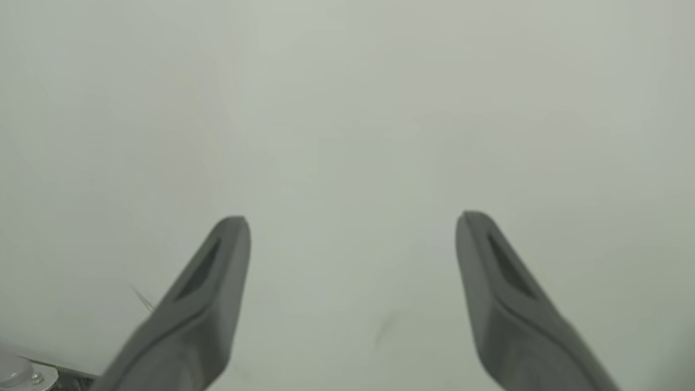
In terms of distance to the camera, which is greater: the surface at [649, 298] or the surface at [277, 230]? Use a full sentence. As for the surface at [649, 298] and the surface at [277, 230], the farther away is the surface at [277, 230].
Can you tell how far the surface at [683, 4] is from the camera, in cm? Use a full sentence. Looking through the camera, the surface at [683, 4] is about 29.4 cm away.
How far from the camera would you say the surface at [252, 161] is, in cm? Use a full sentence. The range from the camera to the surface at [252, 161] is 42.8 cm.
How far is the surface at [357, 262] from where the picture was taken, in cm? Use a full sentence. The camera sees the surface at [357, 262] at a depth of 44.1 cm.
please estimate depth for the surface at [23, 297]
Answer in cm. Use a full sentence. Relative to the camera, the surface at [23, 297] sits at a depth of 61.0 cm.
